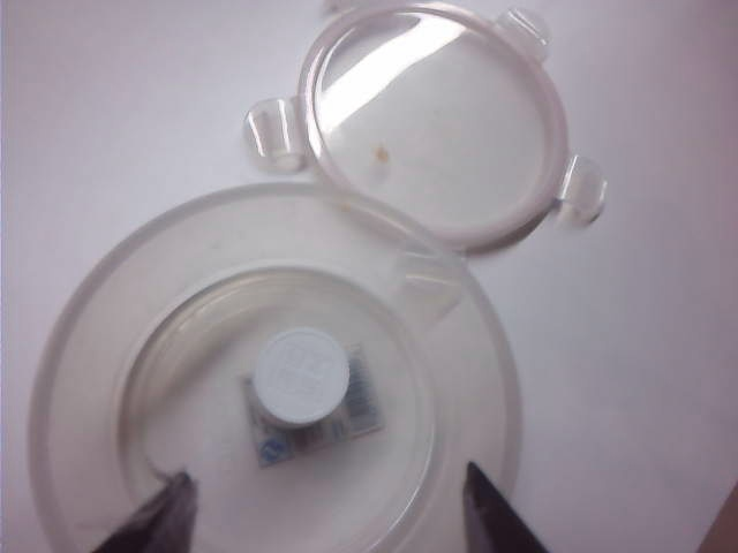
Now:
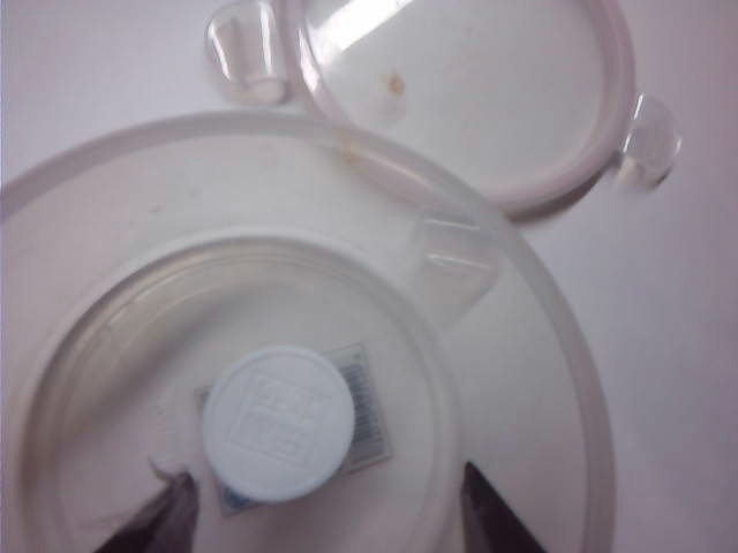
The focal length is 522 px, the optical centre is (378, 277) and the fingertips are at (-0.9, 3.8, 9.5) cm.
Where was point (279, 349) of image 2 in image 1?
[301, 330]
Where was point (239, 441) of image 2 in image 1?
[277, 386]
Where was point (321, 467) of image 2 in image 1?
[328, 403]
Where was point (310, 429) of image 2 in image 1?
[321, 380]
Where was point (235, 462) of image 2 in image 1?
[275, 398]
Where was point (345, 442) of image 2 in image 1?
[343, 390]
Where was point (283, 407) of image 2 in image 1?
[303, 366]
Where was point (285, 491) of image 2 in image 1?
[305, 417]
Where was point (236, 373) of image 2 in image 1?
[273, 344]
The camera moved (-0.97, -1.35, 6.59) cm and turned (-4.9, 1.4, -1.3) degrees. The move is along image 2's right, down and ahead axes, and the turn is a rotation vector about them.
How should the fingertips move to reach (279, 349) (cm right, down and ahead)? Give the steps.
Same point in image 1: (301, 330)
Lens distortion: small
Without the rotation = (301, 330) rotated by (4.9, -1.4, 1.3) degrees = (288, 283)
Parallax in y = 283 - 349 = -66 px
Pixels from centre = 283 - 277 = 6 px
Depth = (focal length * move down - pixels from centre * move ahead) / parallax = (522 * (-1.35) - 6 * 6.59) / (-66) = (-704.7 - 39.54) / (-66) = -744.24 / (-66) = 11.3 cm
Right of the camera = (x - centre x) * depth / focal length = (279 - 378) * 11.3 / 522 = -2.1 cm
Down from the camera = (y - centre y) * depth / focal length = (349 - 277) * 11.3 / 522 = 1.6 cm
Offset = (right, down, depth) - fingertips = (-2.1, 1.6, 11.3) - (-0.9, 3.8, 9.5) = (-1.2, -2.2, 1.8) cm
Between the fingers? no
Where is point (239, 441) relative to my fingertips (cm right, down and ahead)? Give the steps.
Same point in image 1: (277, 386)
Lens distortion: small
Without the rotation = (277, 386) rotated by (4.9, -1.4, 1.3) degrees = (263, 338)
Parallax in y = 338 - 441 = -103 px
Pixels from centre = 338 - 277 = 61 px
Depth = (focal length * move down - pixels from centre * move ahead) / parallax = (522 * (-1.35) - 61 * 6.59) / (-103) = (-704.7 - 401.99) / (-103) = -1106.69 / (-103) = 10.7 cm
Right of the camera = (x - centre x) * depth / focal length = (239 - 378) * 10.7 / 522 = -2.8 cm
Down from the camera = (y - centre y) * depth / focal length = (441 - 277) * 10.7 / 522 = 3.4 cm
Offset = (right, down, depth) - fingertips = (-2.8, 3.4, 10.7) - (-0.9, 3.8, 9.5) = (-1.9, -0.4, 1.2) cm
Between the fingers? maybe
